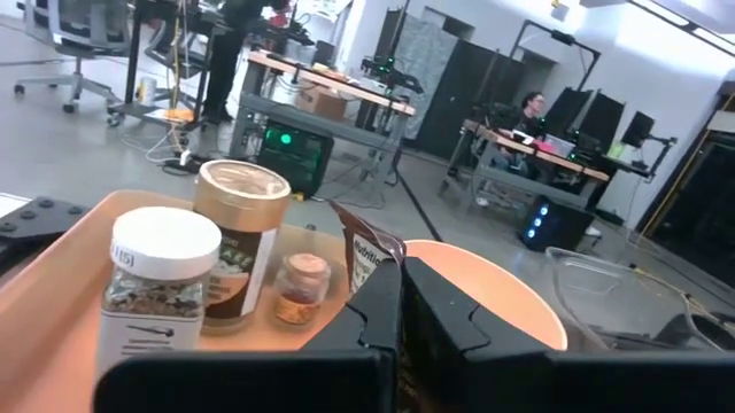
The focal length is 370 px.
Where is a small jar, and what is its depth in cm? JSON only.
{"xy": [302, 280], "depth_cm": 27.9}
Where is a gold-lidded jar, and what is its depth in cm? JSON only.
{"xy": [244, 193], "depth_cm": 22.5}
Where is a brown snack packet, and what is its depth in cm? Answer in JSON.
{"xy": [373, 246], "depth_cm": 11.0}
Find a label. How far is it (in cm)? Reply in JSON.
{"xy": [136, 334], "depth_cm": 16.1}
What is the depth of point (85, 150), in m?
2.229
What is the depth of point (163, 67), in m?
3.029
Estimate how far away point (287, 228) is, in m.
0.296
